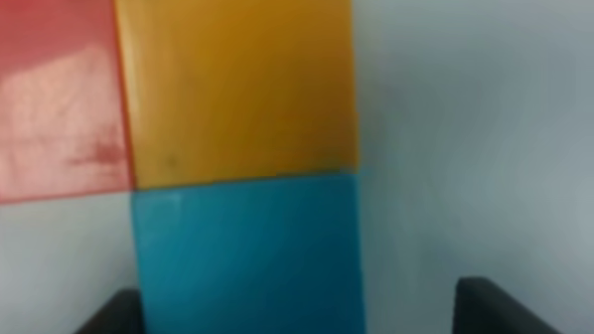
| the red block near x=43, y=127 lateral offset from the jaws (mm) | 46 to the left |
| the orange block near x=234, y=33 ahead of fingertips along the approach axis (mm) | 9 |
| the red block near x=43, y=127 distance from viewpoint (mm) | 107 |
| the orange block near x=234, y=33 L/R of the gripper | left |
